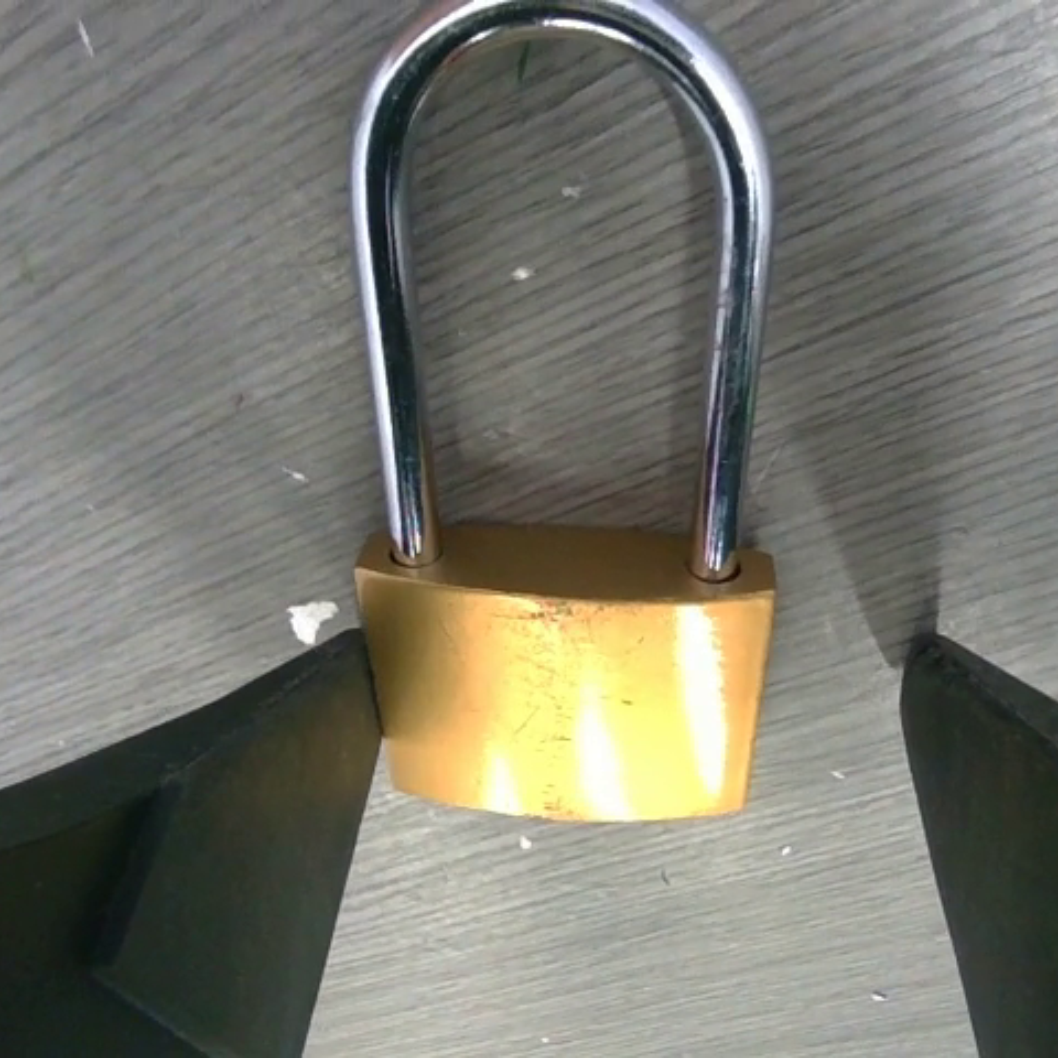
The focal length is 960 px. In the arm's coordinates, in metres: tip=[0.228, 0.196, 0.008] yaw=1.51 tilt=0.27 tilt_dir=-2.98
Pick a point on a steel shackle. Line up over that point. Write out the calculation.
Steel shackle: pixel (710, 82)
Where the gripper would land: (636, 656)
Error right in the image ≈ 0.009 m
Error up in the image ≈ 0.084 m
Image right, in the arm's axes = (cos(yaw), sin(yaw)) = (cos(1.51), sin(1.51)) = (0.061, 0.998)
Image up, in the arm's axes = (-sin(yaw), cos(yaw)) = (-0.998, 0.061)
Move = error right * image right + error up * image up = 0.009 * (0.061, 0.998) + 0.084 * (-0.998, 0.061) = (-0.083, 0.014) m
Target = tip + move = (0.228, 0.196) + (-0.083, 0.014) = (0.145, 0.210) m
Distance to move = sqrt((-0.083)^2 + 0.014^2) = 0.084 m
Lined up to begin with (within 0.02 m)? 0.084 >= 0.02, so no
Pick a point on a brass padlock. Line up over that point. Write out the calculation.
Brass padlock: pixel (567, 640)
Where the gripper would land: (636, 656)
Error right in the image ≈ -0.008 m
Error up in the image ≈ 0.017 m
Image right, in the arm's axes = (cos(yaw), sin(yaw)) = (cos(1.51), sin(1.51)) = (0.061, 0.998)
Image up, in the arm's axes = (-sin(yaw), cos(yaw)) = (-0.998, 0.061)
Move = error right * image right + error up * image up = -0.008 * (0.061, 0.998) + 0.017 * (-0.998, 0.061) = (-0.017, -0.007) m
Target = tip + move = (0.228, 0.196) + (-0.017, -0.007) = (0.211, 0.189) m
Distance to move = sqrt((-0.017)^2 + (-0.007)^2) = 0.018 m
Lined up to begin with (within 0.02 m)? 0.018 < 0.02, so yes
